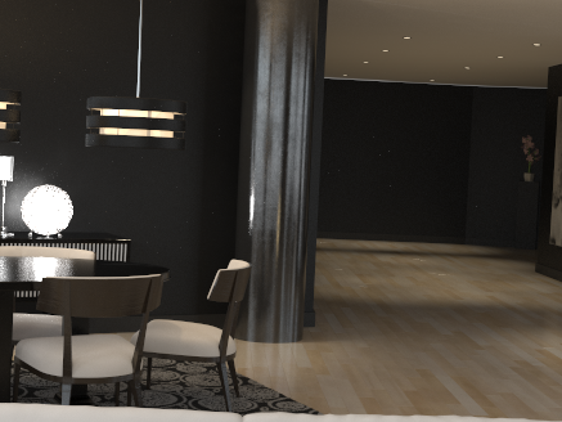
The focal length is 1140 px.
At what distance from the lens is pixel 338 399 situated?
21.8ft

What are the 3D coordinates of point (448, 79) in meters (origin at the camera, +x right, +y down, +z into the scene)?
(2.68, -2.11, 18.15)

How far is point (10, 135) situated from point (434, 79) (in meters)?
13.3

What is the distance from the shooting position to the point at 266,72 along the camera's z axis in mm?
8429

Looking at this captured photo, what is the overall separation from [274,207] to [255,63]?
1084 millimetres

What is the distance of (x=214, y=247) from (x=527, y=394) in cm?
298

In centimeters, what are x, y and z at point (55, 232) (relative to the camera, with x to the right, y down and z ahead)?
(-157, 15, 798)

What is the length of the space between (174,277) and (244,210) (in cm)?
83

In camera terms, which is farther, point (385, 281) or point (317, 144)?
point (385, 281)

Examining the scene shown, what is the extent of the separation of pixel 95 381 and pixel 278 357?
106 inches

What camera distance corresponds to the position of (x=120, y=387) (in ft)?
21.8

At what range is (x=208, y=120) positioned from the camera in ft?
29.2

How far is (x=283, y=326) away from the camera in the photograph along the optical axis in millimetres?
8542

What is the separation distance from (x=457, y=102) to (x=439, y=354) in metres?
11.6

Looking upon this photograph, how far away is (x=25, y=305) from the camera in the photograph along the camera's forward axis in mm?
8397

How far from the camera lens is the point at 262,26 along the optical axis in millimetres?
8436

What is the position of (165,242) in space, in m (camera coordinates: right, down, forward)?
(-0.90, 0.25, 8.83)

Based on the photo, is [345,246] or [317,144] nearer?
[317,144]

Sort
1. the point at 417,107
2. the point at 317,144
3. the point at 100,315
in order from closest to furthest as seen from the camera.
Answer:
1. the point at 100,315
2. the point at 317,144
3. the point at 417,107

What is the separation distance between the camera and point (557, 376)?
25.2ft

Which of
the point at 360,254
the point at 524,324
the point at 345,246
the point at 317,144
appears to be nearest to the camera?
the point at 317,144

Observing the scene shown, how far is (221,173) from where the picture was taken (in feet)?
29.5
